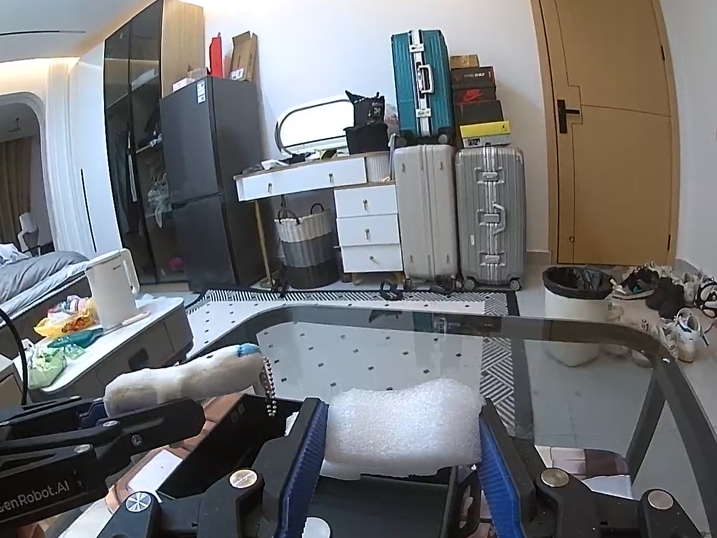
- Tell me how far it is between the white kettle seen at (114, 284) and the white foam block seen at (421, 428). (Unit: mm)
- roughly 1206 mm
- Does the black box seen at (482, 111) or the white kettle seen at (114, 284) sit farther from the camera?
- That would be the black box.
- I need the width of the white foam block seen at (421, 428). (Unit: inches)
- 1.0 in
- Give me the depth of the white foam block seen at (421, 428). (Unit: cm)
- I'd say 10.3 cm.
